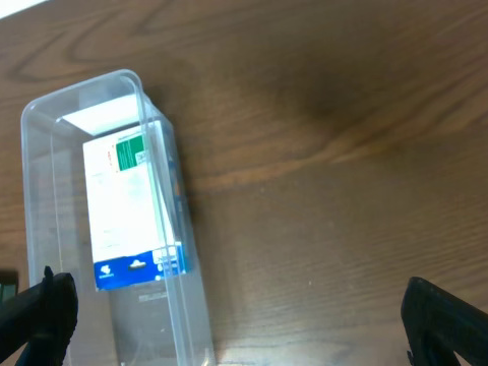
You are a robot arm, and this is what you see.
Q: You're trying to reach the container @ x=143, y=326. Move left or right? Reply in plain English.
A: Horizontally, the container @ x=143, y=326 is offset from the gripper to the left.
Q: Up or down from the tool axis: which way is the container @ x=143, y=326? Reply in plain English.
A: To aim directly at the container @ x=143, y=326, the end effector must shift, in its own frame, down.
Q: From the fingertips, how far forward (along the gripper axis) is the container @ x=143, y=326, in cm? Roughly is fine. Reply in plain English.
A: Counting only the direction the gripper points, the container @ x=143, y=326 is ahead of the jaw tips by 19 cm.
